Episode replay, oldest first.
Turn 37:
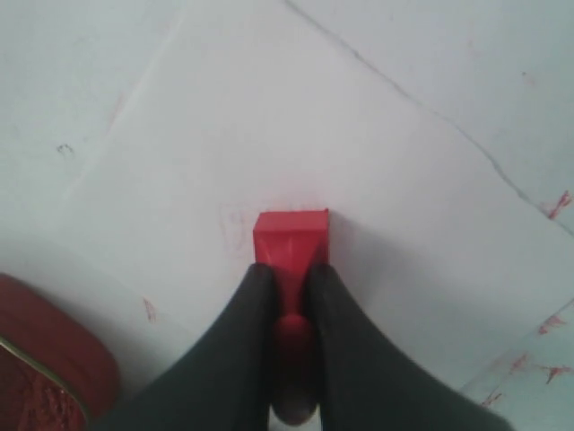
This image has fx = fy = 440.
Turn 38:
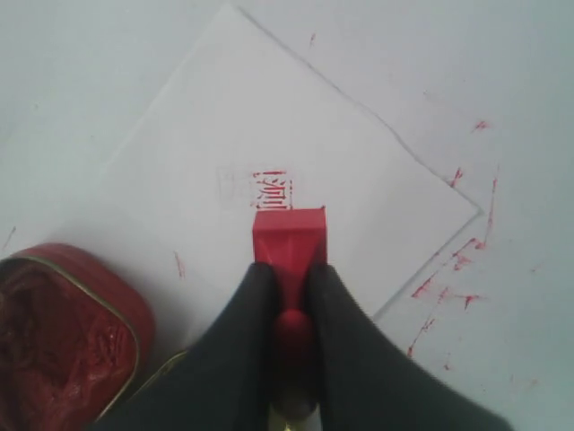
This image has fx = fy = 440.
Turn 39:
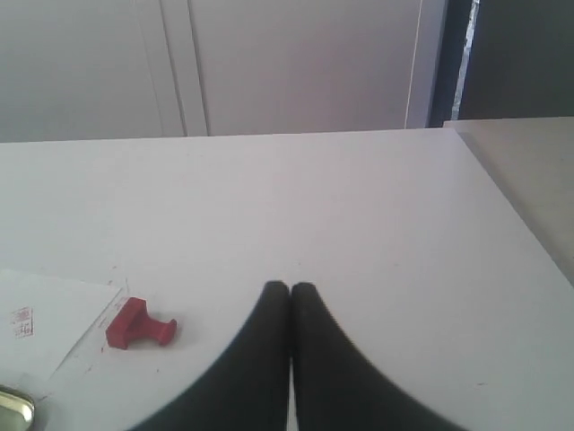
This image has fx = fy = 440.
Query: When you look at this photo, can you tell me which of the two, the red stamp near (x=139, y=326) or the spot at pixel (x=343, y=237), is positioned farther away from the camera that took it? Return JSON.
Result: {"result": "spot at pixel (x=343, y=237)"}
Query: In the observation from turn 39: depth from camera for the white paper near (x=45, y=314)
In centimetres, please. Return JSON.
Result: {"result_cm": 40.9}
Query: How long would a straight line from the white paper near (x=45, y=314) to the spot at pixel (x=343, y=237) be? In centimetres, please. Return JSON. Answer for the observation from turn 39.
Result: {"result_cm": 30.0}
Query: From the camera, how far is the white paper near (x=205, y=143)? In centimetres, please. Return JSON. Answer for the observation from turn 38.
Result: {"result_cm": 20.5}
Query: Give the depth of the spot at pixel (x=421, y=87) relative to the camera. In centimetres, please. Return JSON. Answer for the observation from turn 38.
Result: {"result_cm": 19.2}
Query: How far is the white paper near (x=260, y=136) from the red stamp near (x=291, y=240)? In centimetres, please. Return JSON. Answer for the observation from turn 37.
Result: {"result_cm": 3.3}
